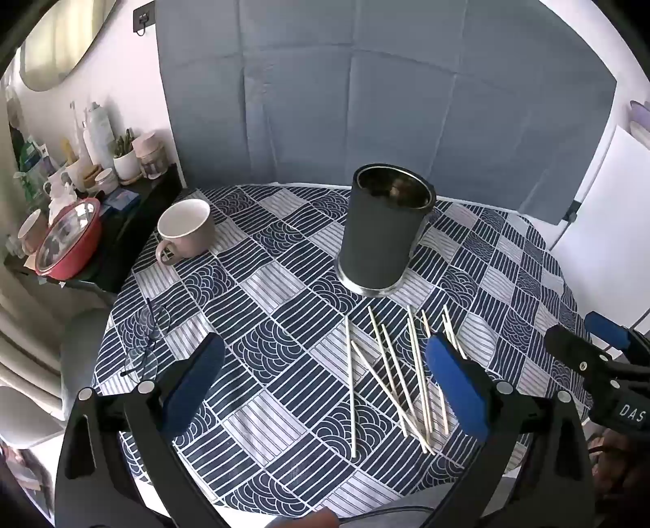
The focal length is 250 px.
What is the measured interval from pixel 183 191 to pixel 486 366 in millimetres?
723

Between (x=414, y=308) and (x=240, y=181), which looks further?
(x=240, y=181)

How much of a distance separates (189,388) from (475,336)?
39.8 centimetres

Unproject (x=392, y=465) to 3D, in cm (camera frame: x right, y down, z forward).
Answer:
(8.1, 23.8, 21.6)

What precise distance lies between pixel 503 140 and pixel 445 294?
402 mm

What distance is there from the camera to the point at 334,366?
11.90 inches

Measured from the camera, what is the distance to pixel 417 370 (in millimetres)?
298

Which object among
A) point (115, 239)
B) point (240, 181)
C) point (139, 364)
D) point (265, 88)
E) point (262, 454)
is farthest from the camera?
point (240, 181)

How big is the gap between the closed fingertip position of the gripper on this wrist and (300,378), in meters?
0.193

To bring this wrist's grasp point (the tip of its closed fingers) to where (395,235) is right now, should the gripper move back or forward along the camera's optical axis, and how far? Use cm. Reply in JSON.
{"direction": "forward", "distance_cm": 15.8}

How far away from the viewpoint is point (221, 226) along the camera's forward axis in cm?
45.2

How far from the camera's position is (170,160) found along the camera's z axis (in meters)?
0.478

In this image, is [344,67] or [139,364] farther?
[344,67]

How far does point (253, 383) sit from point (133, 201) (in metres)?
0.414

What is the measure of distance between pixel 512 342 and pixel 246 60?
69.0 cm

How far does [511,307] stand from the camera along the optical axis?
369 millimetres

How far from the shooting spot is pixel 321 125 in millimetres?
440

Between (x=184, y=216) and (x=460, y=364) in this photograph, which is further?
(x=184, y=216)

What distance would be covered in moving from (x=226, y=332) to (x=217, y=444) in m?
0.155

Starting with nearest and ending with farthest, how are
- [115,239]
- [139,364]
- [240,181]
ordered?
[139,364] → [115,239] → [240,181]

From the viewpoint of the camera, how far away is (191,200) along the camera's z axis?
1.289ft

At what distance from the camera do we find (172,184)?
493 millimetres

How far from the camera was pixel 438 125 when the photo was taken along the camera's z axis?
0.418 meters

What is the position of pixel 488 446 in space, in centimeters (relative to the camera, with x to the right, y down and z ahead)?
(4.5, 4.9, 4.3)

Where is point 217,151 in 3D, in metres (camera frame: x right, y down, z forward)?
(-0.235, -0.249, 0.478)

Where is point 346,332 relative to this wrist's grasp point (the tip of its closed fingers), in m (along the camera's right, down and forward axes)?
(0.031, 0.057, 0.200)

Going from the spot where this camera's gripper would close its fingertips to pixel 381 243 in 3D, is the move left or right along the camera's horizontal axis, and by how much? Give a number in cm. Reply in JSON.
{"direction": "right", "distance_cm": 7.1}
